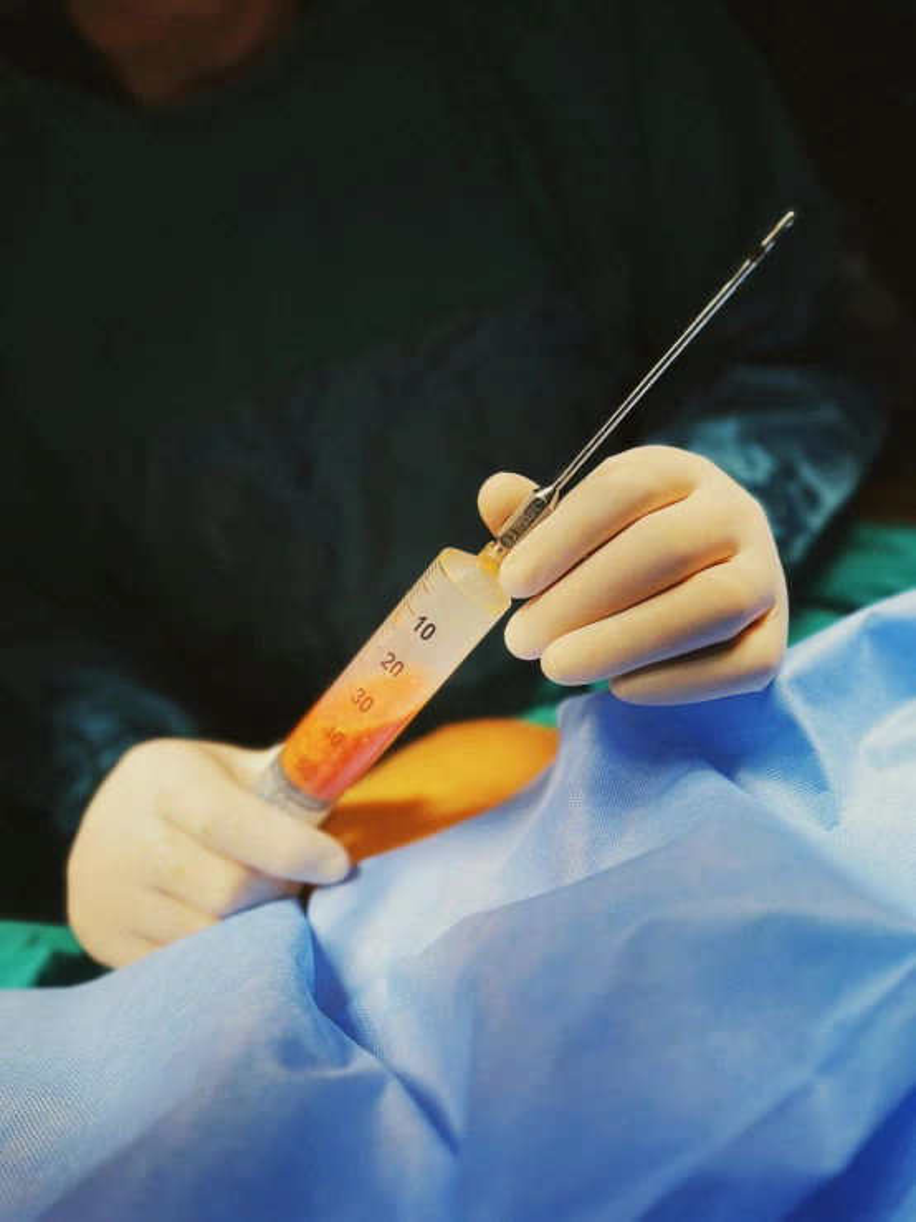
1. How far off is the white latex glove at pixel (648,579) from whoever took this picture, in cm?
47.5
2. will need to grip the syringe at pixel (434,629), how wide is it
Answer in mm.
32
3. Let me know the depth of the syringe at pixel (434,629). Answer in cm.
50.7
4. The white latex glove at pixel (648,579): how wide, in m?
0.110
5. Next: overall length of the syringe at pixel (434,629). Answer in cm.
29.8
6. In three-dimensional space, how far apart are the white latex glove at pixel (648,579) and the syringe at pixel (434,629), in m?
0.084
